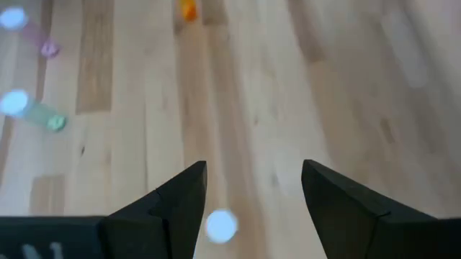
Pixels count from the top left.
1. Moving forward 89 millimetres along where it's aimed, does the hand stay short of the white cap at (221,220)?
no
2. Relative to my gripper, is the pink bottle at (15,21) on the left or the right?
Should be left.
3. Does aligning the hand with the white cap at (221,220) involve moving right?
no
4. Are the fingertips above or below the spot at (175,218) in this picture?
In the picture, the fingertips are above the spot at (175,218).
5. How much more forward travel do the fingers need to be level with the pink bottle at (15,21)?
About 21.3 centimetres.
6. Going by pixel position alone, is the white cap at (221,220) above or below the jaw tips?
The white cap at (221,220) appears below the jaw tips in the picture.
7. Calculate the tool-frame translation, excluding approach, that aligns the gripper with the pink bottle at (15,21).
It's 27.8 centimetres left and 8.1 centimetres up.
